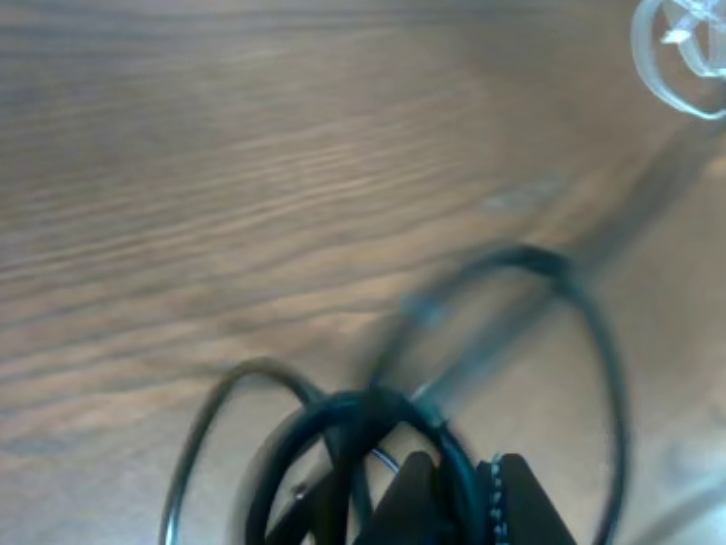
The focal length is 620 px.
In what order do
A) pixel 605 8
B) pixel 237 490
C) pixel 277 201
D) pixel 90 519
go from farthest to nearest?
pixel 605 8 > pixel 277 201 > pixel 237 490 > pixel 90 519

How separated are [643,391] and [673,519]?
9.8cm

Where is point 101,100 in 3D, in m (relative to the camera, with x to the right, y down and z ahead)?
(-0.140, -0.094, 0.364)

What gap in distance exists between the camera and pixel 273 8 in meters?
0.420

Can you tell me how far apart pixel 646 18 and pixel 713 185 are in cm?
18.3

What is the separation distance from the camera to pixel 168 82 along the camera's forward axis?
380 mm

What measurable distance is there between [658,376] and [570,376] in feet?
0.305

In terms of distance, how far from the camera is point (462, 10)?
48.7 centimetres

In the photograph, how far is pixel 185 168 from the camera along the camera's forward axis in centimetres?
37.0

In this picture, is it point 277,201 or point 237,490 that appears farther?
point 277,201

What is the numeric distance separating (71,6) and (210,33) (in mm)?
73

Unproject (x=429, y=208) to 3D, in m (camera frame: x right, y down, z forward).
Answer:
(0.047, -0.044, 0.426)

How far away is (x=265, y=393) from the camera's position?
354 mm

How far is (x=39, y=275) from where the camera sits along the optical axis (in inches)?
12.99

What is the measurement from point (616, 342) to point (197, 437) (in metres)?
0.310

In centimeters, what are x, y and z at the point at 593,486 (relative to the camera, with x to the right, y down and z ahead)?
(16.4, 15.3, 42.1)

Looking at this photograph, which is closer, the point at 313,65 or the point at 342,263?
the point at 342,263

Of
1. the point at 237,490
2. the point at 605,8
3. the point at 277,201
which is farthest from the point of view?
the point at 605,8

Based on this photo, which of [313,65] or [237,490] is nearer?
[237,490]

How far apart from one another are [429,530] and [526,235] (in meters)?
0.404

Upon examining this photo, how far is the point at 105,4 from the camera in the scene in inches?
14.89

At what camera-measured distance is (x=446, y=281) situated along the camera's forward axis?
41.7 cm

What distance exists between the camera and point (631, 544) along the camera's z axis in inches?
16.55
